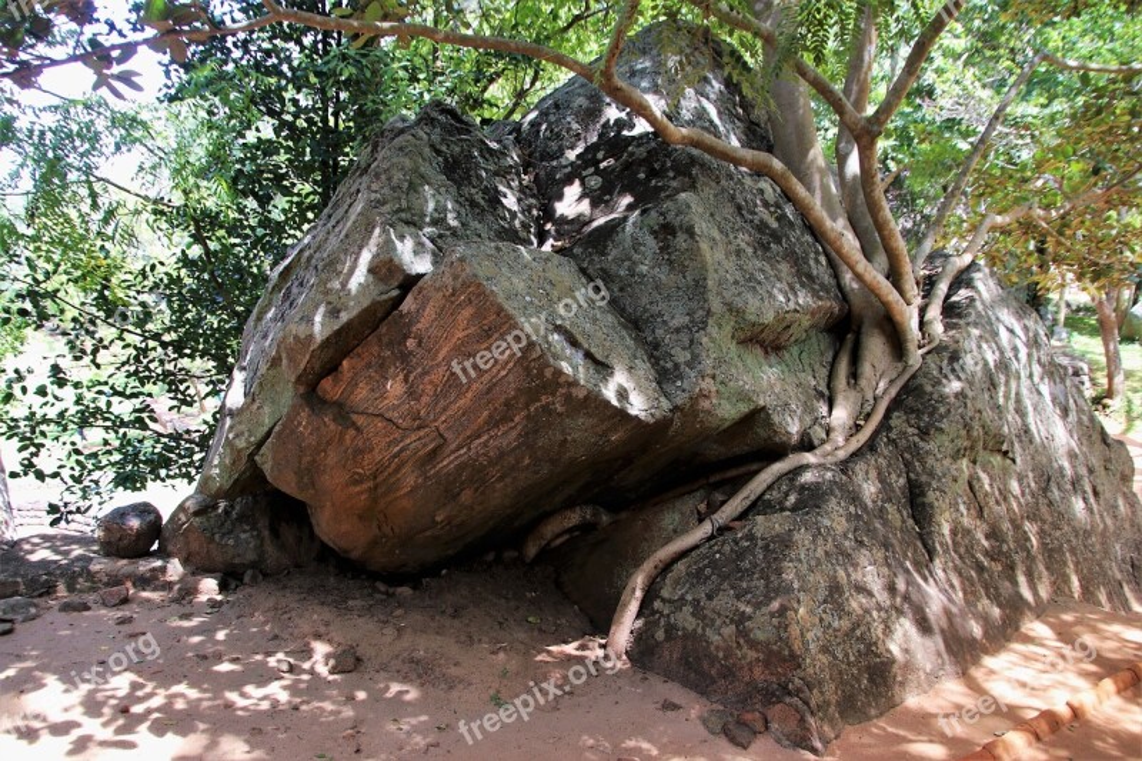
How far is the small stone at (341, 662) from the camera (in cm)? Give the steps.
Opposite edges: (325, 661), (361, 661)
True span ≈ 18.5 cm
Apparent span = 361 - 325 = 36 px
Focal length ≈ 800 px
Depth = focal length * true span / apparent span = 800 * 18.5 / 36 = 411.1 cm
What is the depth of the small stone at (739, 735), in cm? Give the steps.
Opposite edges: (724, 723), (752, 744)
True span ≈ 15.5 cm
Apparent span = sqrt((752 - 724)^2 + (744 - 723)^2) = 35 px
Depth = focal length * true span / apparent span = 800 * 15.5 / 35 = 354.3 cm
